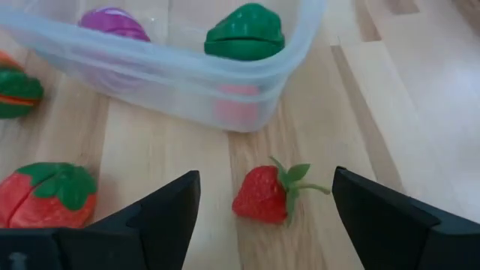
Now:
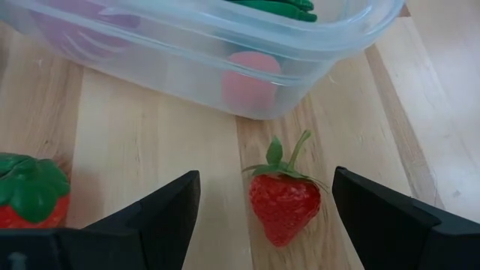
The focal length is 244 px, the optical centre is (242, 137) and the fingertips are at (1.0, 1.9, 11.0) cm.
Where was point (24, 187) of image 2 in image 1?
[65, 184]
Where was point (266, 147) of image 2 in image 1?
[252, 155]
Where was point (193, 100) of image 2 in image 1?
[194, 120]
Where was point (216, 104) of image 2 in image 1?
[210, 122]
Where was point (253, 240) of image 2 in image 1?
[240, 234]
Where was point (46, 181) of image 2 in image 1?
[80, 182]
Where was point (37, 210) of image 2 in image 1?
[75, 202]
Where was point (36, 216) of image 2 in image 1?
[73, 206]
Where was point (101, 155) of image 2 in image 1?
[122, 163]
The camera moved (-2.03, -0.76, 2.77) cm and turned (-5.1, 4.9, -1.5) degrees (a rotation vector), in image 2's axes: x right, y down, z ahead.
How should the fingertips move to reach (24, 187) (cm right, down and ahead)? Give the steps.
In image 1: (65, 184)
Lens distortion: small
With the camera's turn undone = (65, 184) rotated by (5.1, -4.9, 1.5) degrees = (33, 159)
Disparity in y = 159 − 187 = -28 px
Pixels from centre = 159 − 137 = 22 px
Depth = (focal length × move down − pixels from centre × move ahead) / disparity = (244 × (-0.76) − 22 × 2.77) / (-28) = (-185.44 − 60.94) / (-28) = -246.38 / (-28) = 8.8 cm
Right of the camera = (x − centre x) × depth / focal length = (24 − 242) × 8.8 / 244 = -7.9 cm
Down from the camera = (y − centre y) × depth / focal length = (187 − 137) × 8.8 / 244 = 1.8 cm
From the fingertips = (right, down, depth) − fingertips = (-7.9, 1.8, 8.8) − (1.0, 1.9, 11.0) = (-8.9, -0.1, -2.2) cm
Between the fingers? no
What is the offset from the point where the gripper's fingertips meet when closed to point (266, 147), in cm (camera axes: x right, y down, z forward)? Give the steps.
In image 1: (252, 155)
Lens distortion: small
With the camera's turn undone = (252, 155) rotated by (5.1, -4.9, 1.5) degrees = (231, 133)
Disparity in x = 231 − 266 = -35 px
Pixels from centre = 231 − 242 = -11 px
Depth = (focal length × move right − pixels from centre × move ahead) / disparity = (244 × (-2.03) − (-11) × 2.77) / (-35) = (-495.32 − (-30.47)) / (-35) = -464.85 / (-35) = 13.3 cm
Right of the camera = (x − centre x) × depth / focal length = (266 − 242) × 13.3 / 244 = 1.3 cm
Down from the camera = (y − centre y) × depth / focal length = (147 − 137) × 13.3 / 244 = 0.5 cm
From the fingertips = (right, down, depth) − fingertips = (1.3, 0.5, 13.3) − (1.0, 1.9, 11.0) = (0.3, -1.4, 2.3) cm
Between the fingers? no
